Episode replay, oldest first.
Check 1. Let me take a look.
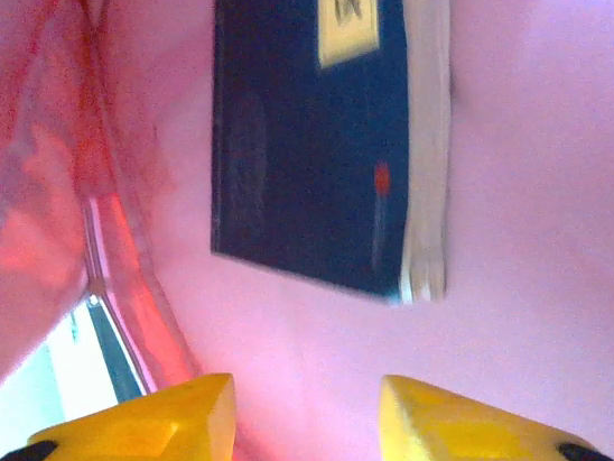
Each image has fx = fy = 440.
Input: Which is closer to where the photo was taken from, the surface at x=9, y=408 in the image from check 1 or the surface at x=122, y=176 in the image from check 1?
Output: surface at x=122, y=176 in the image from check 1
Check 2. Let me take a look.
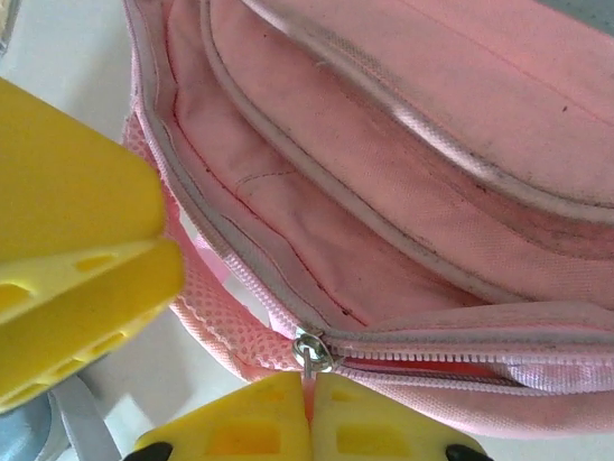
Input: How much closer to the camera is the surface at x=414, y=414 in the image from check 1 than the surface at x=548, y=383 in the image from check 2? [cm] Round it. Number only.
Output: 4
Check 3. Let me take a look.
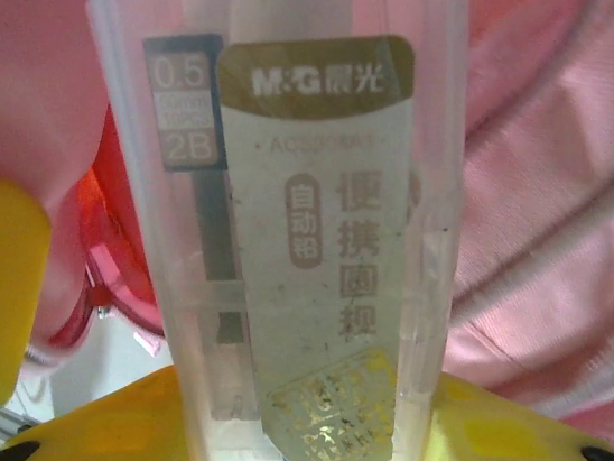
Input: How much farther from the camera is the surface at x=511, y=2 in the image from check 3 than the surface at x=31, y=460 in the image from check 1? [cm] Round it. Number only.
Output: 6
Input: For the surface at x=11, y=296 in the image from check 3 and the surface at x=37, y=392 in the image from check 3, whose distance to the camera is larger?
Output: surface at x=37, y=392 in the image from check 3
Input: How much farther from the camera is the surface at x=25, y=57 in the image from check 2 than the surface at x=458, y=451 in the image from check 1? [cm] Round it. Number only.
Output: 29
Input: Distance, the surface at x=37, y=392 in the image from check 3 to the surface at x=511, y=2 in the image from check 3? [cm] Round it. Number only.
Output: 55
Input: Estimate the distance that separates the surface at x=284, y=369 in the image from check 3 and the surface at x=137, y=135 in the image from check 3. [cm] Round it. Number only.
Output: 4
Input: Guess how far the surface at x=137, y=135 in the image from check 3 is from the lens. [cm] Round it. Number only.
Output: 6
